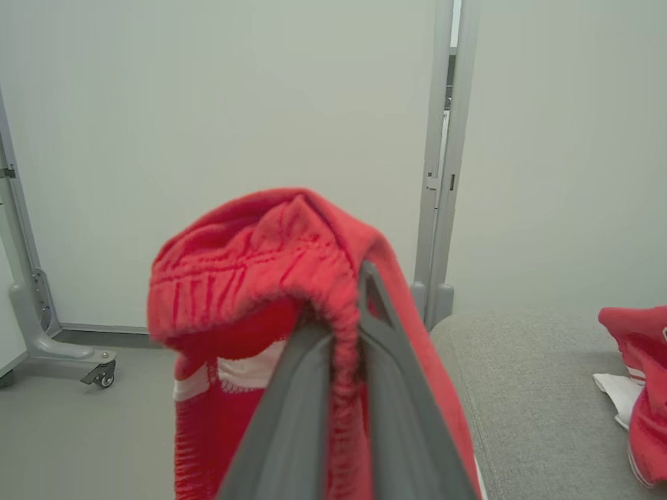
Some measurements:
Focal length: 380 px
depth at the surface at x=376, y=158 = 81.6 cm
the surface at x=290, y=138 z-depth = 81.2 cm
the surface at x=224, y=270 distance from viewpoint = 10.0 cm
distance the surface at x=361, y=183 to the surface at x=316, y=317 = 77.2 cm
the surface at x=361, y=183 camera distance = 83.7 cm
the surface at x=316, y=317 range from camera = 8.5 cm
measured depth of the surface at x=624, y=57 = 70.9 cm
direct distance the surface at x=624, y=57–the surface at x=290, y=138 = 69.1 cm
